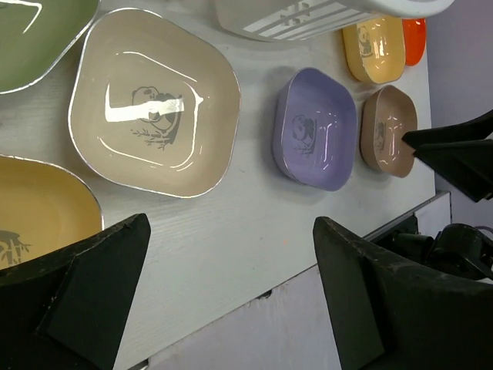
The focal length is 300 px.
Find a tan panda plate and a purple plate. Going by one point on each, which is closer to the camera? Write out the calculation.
Tan panda plate: at (155, 105), depth ≈ 28.3 cm
Purple plate: at (316, 130), depth ≈ 42.6 cm
Depths: 28.3 < 42.6
Closer: tan panda plate
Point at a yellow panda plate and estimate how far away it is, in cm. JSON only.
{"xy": [375, 49], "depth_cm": 51.3}
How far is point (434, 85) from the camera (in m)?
0.691
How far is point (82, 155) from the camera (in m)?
0.247
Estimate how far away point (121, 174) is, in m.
0.267
